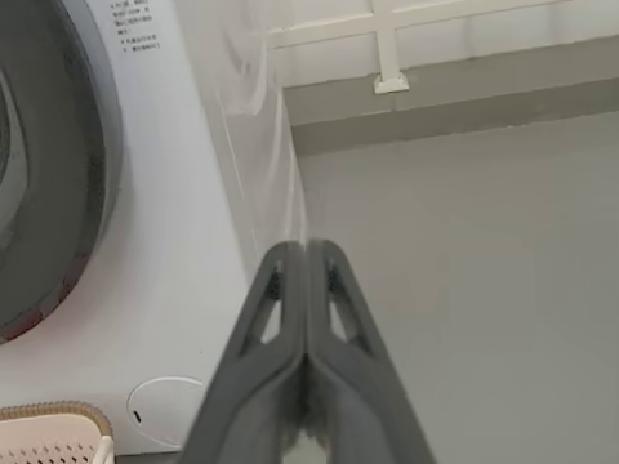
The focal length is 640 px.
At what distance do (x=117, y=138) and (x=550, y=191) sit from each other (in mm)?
752

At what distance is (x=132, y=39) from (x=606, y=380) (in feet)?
1.894

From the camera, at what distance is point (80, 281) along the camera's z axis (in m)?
0.509

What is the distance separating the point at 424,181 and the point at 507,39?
0.454 metres

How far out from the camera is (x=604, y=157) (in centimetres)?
106.2

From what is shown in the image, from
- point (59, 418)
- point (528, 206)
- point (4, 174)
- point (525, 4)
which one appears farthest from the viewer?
point (525, 4)

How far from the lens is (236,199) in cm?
53.3

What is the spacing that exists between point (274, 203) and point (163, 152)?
0.220 m

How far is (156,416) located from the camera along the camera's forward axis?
64.0 centimetres

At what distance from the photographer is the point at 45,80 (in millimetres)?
412

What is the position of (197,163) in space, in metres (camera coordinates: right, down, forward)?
(-0.088, -0.054, 0.489)

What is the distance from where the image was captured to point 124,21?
0.430 m

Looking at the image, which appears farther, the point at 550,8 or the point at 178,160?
the point at 550,8

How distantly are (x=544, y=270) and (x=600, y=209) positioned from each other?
166 mm

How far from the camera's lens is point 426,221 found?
100.9 cm

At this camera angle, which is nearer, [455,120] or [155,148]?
[155,148]

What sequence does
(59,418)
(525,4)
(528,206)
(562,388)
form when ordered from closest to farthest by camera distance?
(59,418)
(562,388)
(528,206)
(525,4)

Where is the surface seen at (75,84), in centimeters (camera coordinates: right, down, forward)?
(-16.0, -10.0, 41.2)

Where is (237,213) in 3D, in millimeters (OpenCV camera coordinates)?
(-61, -16, 530)

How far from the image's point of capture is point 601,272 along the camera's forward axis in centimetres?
83.0

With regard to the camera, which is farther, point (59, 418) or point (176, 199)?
point (59, 418)

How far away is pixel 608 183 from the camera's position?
995 millimetres

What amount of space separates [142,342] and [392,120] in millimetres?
762
